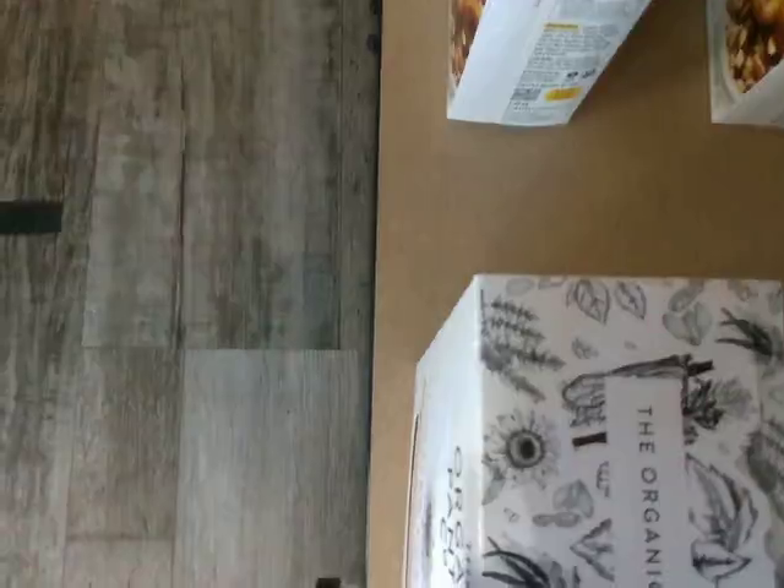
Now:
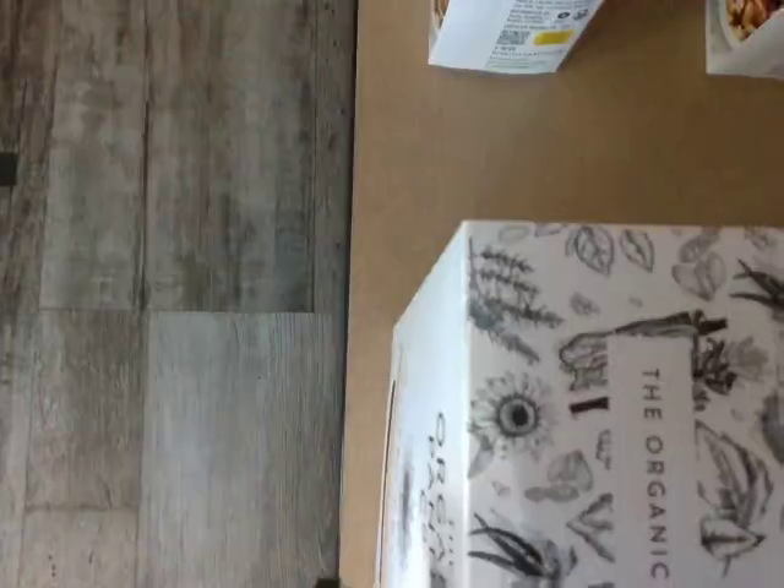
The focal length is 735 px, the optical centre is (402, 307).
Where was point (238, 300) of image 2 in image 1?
[268, 337]
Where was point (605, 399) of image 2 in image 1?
[604, 434]
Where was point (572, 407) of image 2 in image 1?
[575, 441]
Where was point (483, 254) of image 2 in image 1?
[493, 304]
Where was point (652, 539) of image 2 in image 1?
[648, 561]
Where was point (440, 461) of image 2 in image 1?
[458, 490]
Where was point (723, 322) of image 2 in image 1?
[709, 365]
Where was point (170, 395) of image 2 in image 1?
[204, 429]
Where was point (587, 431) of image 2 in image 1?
[588, 463]
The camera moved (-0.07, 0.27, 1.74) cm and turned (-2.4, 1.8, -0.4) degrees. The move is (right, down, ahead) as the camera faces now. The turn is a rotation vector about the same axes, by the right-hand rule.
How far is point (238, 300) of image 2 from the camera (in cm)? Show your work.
In image 1: (268, 337)
Lens distortion: small
Corrected for the turn = (268, 337) rotated by (2.4, -1.8, 0.4) degrees = (244, 305)
Parallax in x = 244 - 238 = 6 px, too small to triangulate
Estimated depth ≈ 38.0 cm
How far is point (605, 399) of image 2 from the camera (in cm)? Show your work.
In image 1: (604, 434)
Lens distortion: small
Corrected for the turn = (604, 434) rotated by (2.4, -1.8, 0.4) degrees = (577, 403)
Parallax in x = 577 - 605 = -28 px
Pixels from centre = 577 - 402 = 175 px
Depth = (focal length × move right - pixels from centre × move ahead) / parallax = (735 × (-0.07) - 175 × 1.74) / (-28) = (-51.45 - 304.5) / (-28) = -355.95 / (-28) = 12.7 cm
